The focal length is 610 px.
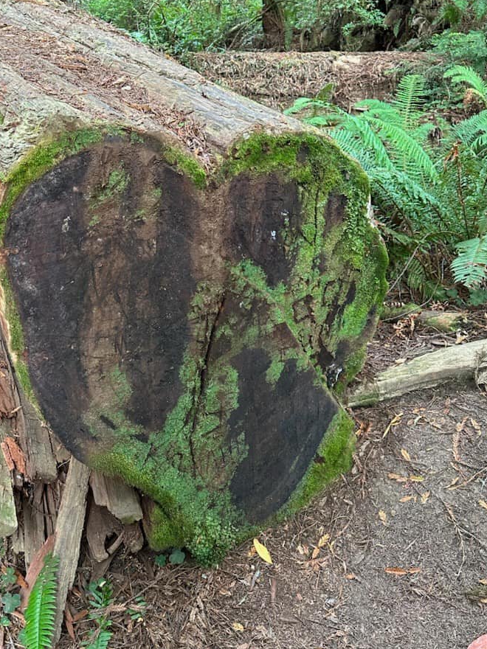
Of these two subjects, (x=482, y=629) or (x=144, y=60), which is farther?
(x=144, y=60)

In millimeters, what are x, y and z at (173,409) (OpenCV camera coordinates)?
(-249, 300, 2161)

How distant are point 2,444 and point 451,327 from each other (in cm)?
234

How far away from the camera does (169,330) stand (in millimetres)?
2025

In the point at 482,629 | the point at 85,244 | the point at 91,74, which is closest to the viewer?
the point at 85,244

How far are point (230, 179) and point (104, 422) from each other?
889 mm

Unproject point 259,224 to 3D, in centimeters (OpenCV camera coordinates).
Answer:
(5, -33, 201)

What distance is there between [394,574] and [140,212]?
5.23ft

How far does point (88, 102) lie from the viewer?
6.29 feet

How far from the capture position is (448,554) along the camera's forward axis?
2308 mm

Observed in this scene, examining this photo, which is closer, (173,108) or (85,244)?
(85,244)

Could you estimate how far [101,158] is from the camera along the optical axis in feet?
5.48

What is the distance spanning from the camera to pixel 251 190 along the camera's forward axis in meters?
1.95

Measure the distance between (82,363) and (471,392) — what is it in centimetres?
193

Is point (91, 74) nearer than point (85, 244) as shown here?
No

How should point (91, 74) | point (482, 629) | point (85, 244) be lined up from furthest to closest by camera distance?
point (91, 74) → point (482, 629) → point (85, 244)

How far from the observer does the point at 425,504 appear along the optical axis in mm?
2480

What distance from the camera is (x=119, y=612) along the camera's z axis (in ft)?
7.51

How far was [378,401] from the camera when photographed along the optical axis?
9.56ft

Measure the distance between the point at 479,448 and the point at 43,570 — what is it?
182 cm

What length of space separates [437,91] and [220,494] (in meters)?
4.70

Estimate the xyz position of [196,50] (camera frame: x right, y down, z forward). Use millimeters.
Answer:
(-596, -3484, 7716)

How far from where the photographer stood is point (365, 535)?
7.94ft
